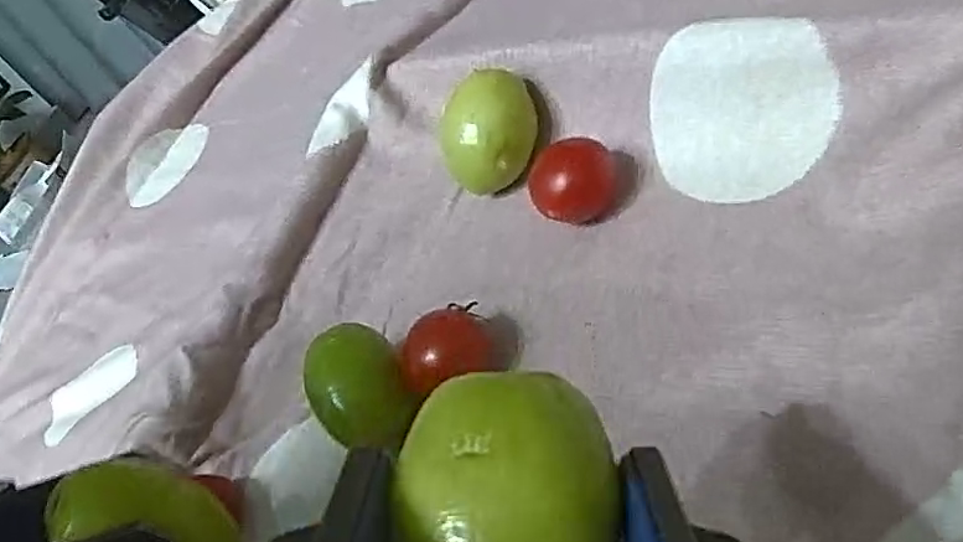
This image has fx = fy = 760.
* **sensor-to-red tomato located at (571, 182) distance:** 247 millimetres.
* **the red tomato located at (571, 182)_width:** 31 millimetres.
